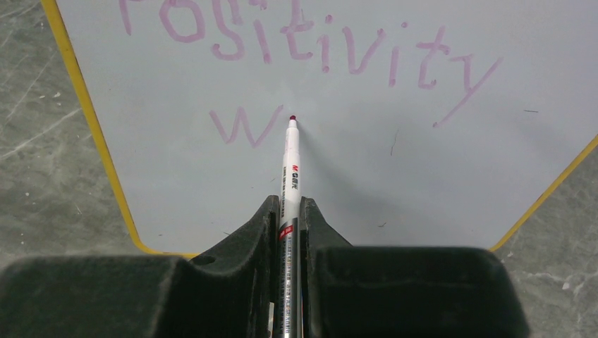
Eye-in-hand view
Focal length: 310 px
What is the depth value of the white marker at pixel column 290, row 162?
A) 156 millimetres B) 857 millimetres C) 486 millimetres D) 276 millimetres
A
Camera-to-surface at column 345, row 218 range?
A) 259 millimetres B) 121 millimetres
A
The surface at column 571, row 66 is how far from the camera?
A) 407 millimetres B) 174 millimetres C) 266 millimetres
B
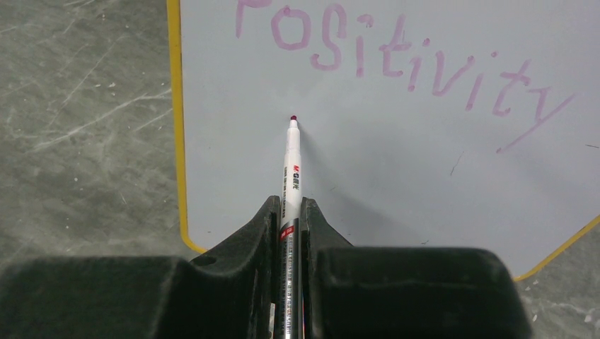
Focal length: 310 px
What is the depth value of the board at pixel column 368, row 169?
A) 48 millimetres B) 103 millimetres C) 218 millimetres D) 464 millimetres
C
Camera-to-white marker at pixel column 291, row 162 range?
A) 156 millimetres B) 103 millimetres C) 235 millimetres
A
The surface at column 210, row 113 is how far from the camera?
A) 318 millimetres B) 186 millimetres
B
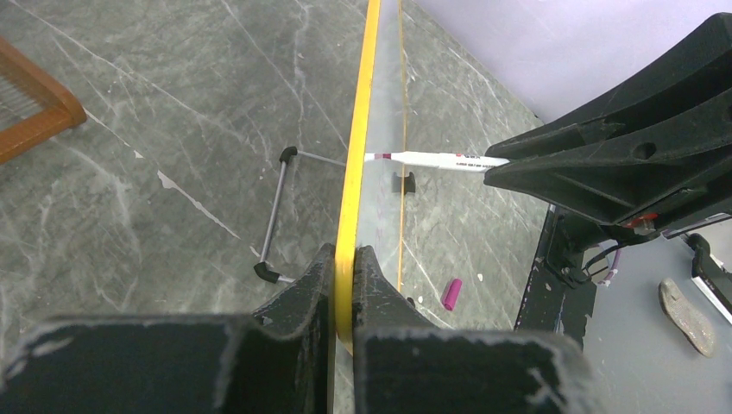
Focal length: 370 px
What is the depth value of the surface at column 304, row 23?
A) 328 millimetres B) 541 millimetres
B
Camera-to-surface at column 186, row 192 range?
A) 743 millimetres B) 357 millimetres
B
The surface at column 91, row 141 is how far from the camera?
A) 165 millimetres B) 685 millimetres C) 81 millimetres D) 336 millimetres
D
